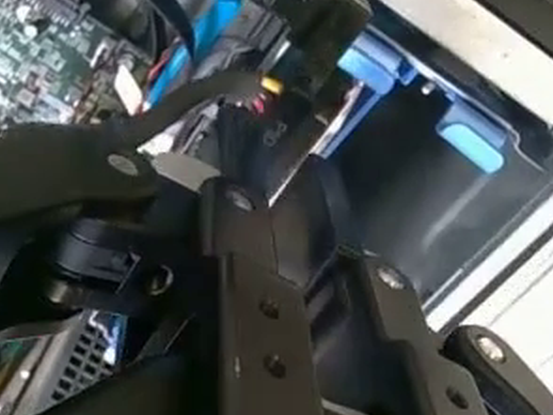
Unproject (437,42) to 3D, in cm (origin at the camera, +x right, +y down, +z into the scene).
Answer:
(3.5, -3.7, 16.6)

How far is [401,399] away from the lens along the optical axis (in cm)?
9.5

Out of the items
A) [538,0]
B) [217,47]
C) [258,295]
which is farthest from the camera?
[217,47]

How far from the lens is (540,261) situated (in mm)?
364

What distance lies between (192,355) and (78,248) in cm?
2.4

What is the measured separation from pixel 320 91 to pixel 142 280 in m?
0.087

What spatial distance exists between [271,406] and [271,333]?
0.012m

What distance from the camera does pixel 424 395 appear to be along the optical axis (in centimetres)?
9.3

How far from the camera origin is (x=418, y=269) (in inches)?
8.44

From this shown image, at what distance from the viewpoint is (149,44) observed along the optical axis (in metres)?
0.316

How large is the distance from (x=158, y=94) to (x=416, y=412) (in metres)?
0.189

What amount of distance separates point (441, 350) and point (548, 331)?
29.1 cm

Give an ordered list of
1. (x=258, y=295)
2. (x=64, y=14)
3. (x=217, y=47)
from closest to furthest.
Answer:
(x=258, y=295) → (x=217, y=47) → (x=64, y=14)

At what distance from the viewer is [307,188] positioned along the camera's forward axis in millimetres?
150

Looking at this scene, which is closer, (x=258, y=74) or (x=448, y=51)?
(x=448, y=51)

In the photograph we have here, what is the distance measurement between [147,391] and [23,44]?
0.885ft

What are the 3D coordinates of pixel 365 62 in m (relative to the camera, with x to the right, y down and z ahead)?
(0.020, -0.032, 0.167)

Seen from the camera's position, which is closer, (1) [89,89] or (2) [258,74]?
(2) [258,74]

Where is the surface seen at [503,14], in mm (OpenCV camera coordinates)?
(46, -39, 151)

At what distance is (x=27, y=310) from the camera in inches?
3.99

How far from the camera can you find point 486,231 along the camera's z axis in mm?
190

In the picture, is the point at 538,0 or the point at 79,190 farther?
the point at 538,0

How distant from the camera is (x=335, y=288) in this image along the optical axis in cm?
12.5
